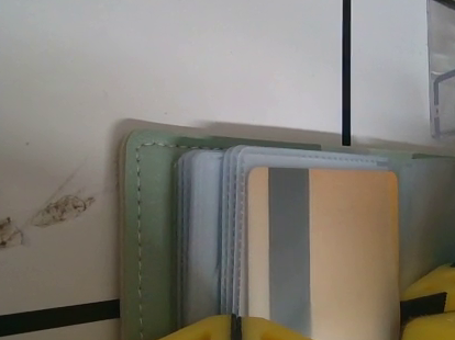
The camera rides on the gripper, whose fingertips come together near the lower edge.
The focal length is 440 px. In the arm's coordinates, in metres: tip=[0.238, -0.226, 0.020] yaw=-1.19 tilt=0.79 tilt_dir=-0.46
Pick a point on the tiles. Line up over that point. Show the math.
Tiles: at (155, 25)
Going straight down, the gripper lands at: (204, 325)
Offset right in the picture ≈ -0.014 m
Offset up in the picture ≈ 0.069 m
Picture right, in the arm's axes = (cos(yaw), sin(yaw)) = (cos(-1.19), sin(-1.19)) = (0.372, -0.928)
Picture up, in the arm's axes = (-sin(yaw), cos(yaw)) = (0.928, 0.372)
Move = offset right × picture right + offset up × picture up = -0.014 × (0.372, -0.928) + 0.069 × (0.928, 0.372) = (0.059, 0.039) m
New position = tip + move = (0.238, -0.226) + (0.059, 0.039) = (0.297, -0.187) m
Distance to move = √(0.059² + 0.039²) = 0.071 m
Lined up before the move (within 0.02 m)? 0.071 ≥ 0.02, so no
